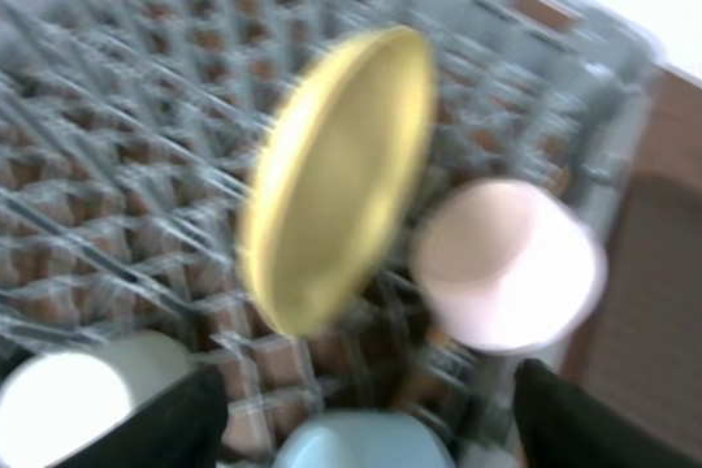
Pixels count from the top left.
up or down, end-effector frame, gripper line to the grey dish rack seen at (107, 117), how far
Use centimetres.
Up by 0.6 centimeters
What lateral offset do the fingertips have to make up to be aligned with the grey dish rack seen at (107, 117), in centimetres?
Left by 21.4 centimeters
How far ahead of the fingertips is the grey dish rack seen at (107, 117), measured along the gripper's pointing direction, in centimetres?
28.6 centimeters
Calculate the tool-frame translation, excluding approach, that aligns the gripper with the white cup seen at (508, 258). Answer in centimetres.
Right by 8.6 centimeters, down by 4.9 centimeters
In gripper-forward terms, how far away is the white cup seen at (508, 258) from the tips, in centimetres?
14.5 centimeters
